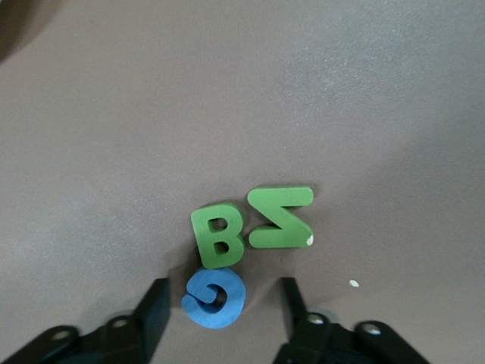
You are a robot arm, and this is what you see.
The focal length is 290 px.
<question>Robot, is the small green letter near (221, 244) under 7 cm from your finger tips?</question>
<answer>yes</answer>
